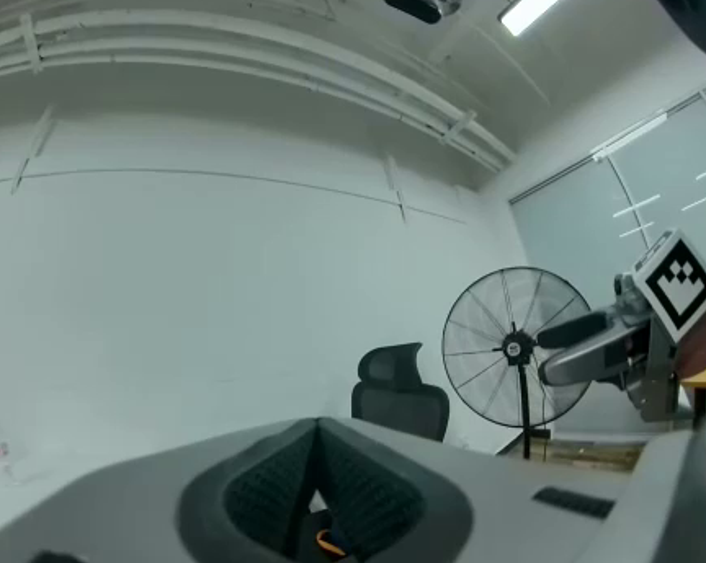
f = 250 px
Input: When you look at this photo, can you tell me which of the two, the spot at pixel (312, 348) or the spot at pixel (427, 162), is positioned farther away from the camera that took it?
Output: The spot at pixel (427, 162).
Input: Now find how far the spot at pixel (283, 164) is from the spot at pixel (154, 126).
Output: 83.0 cm.
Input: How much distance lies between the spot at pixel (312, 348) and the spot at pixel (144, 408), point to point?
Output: 80.3 cm.
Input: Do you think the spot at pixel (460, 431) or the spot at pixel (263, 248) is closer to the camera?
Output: The spot at pixel (263, 248).
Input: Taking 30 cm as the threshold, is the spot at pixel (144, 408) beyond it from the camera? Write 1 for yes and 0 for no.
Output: 1
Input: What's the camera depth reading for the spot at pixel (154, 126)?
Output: 104.2 cm.
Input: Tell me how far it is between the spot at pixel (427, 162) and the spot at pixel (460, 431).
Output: 232.1 cm.
